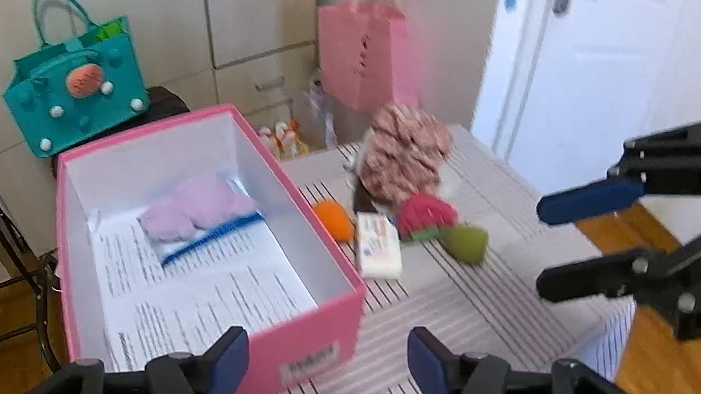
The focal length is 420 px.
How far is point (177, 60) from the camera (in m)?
1.025
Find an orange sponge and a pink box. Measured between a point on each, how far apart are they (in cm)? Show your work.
Orange sponge: at (334, 210), depth: about 44.6 cm
Pink box: at (116, 174), depth: about 43.1 cm
Gap across the image: about 24.7 cm
Depth gap = 44.6 - 43.1 = 1.5 cm
Total distance = sqrt(gap across the image^2 + depth gap^2) = sqrt(24.7^2 + 1.5^2) = 24.7 cm
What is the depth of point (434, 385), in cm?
11.5
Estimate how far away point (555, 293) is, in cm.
15.6
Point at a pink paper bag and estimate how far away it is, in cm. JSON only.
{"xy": [368, 56], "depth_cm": 94.0}
